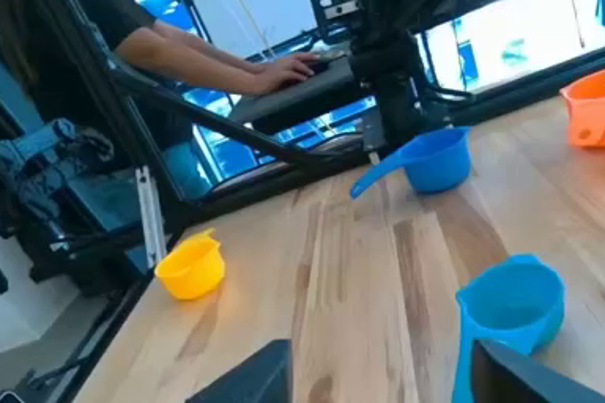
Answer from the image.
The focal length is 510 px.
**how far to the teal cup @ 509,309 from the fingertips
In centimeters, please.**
23.5

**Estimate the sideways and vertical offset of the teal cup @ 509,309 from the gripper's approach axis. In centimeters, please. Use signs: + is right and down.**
9.7, 7.9

